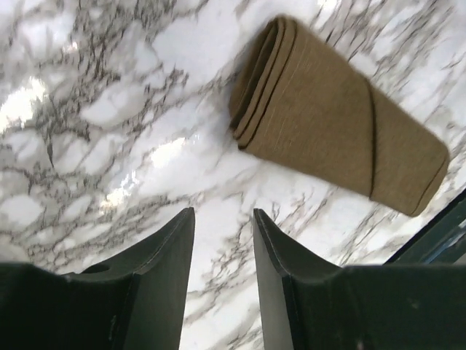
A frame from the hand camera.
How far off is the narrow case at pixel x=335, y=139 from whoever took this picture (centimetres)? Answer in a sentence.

The narrow case at pixel x=335, y=139 sits 22.0 cm from the camera.

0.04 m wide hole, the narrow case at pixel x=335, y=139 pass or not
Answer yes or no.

No.

